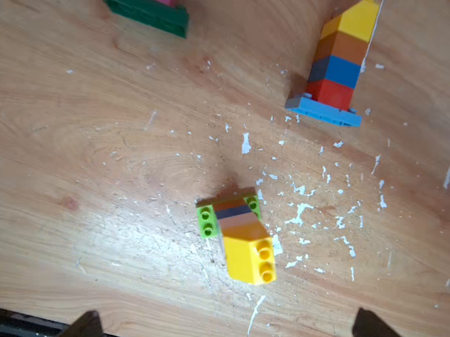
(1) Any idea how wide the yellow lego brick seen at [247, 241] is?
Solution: Probably around 1.4 inches.
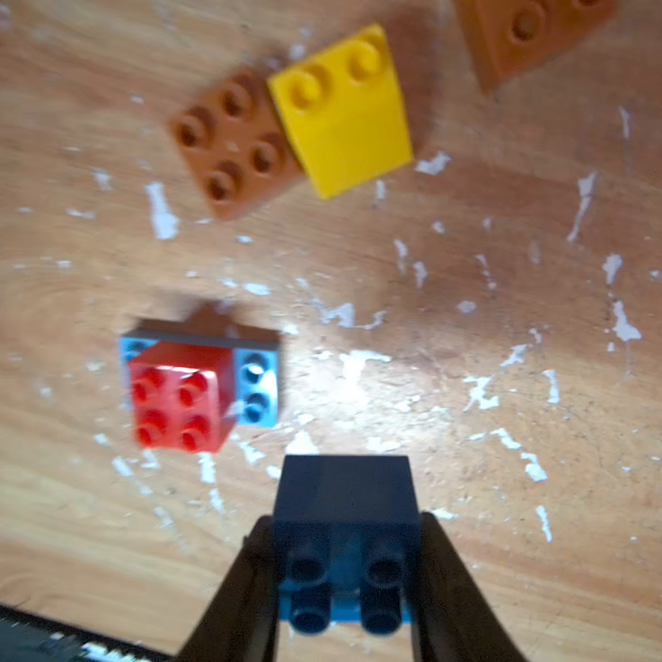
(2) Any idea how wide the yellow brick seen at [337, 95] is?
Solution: Probably around 1.3 inches.
